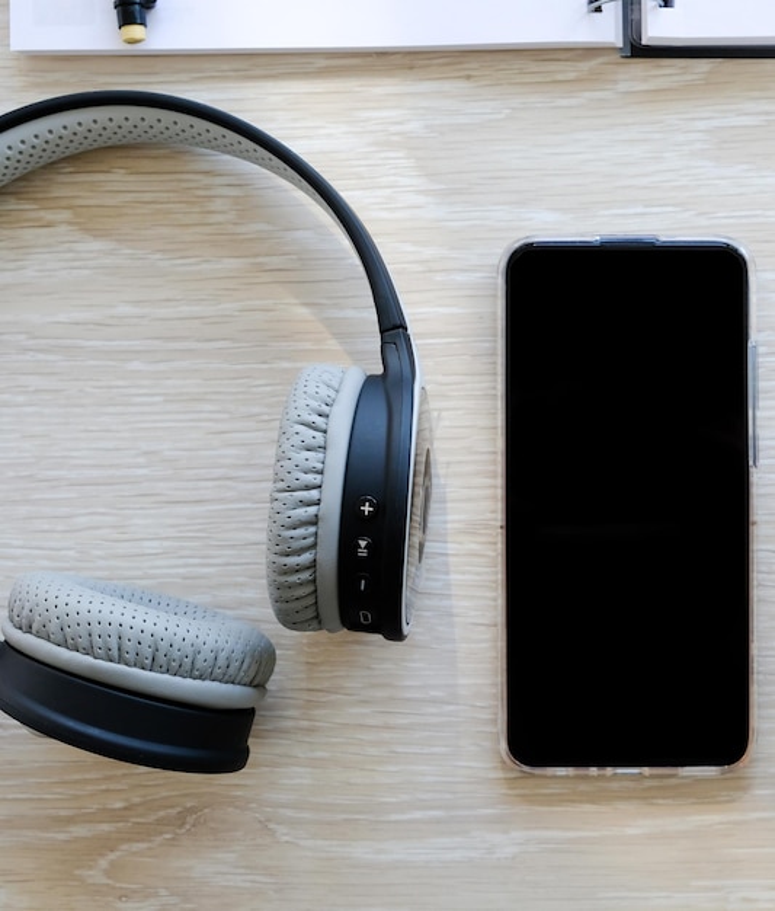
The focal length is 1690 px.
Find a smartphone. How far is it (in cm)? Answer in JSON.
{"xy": [628, 504], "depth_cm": 52.6}
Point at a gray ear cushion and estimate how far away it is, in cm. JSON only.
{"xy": [310, 498], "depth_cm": 46.2}
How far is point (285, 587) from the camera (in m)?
0.47
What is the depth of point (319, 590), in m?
0.47
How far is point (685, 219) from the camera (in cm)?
53.3
